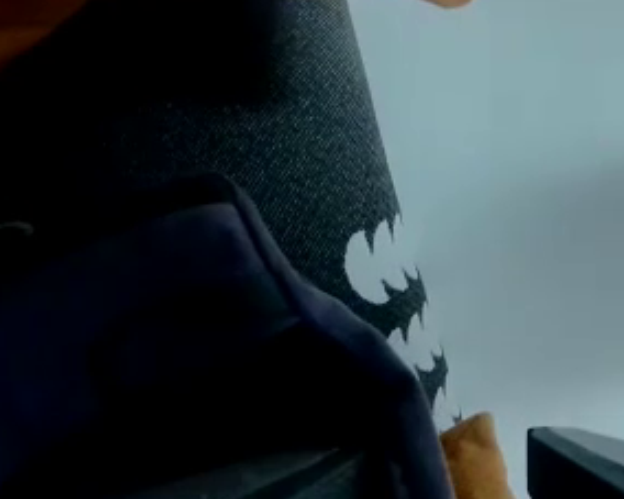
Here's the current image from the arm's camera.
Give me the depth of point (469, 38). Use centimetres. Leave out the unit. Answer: 18.1
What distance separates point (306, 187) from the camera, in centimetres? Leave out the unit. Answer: 18.7
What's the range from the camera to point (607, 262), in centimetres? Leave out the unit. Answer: 17.9
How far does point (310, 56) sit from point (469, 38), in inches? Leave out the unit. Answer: 4.0
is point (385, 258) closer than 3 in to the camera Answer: No
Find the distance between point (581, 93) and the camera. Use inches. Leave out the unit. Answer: 6.3
